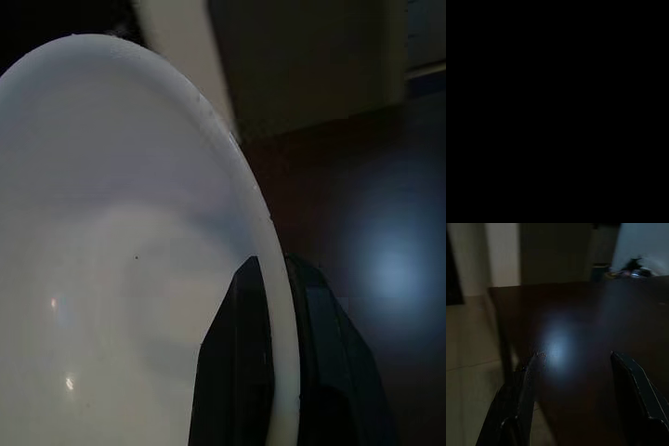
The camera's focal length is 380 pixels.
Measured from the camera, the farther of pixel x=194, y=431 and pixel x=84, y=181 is pixel x=84, y=181.
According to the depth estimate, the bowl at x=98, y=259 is 143 mm from the camera.
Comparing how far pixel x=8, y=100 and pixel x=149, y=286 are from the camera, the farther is pixel x=149, y=286.
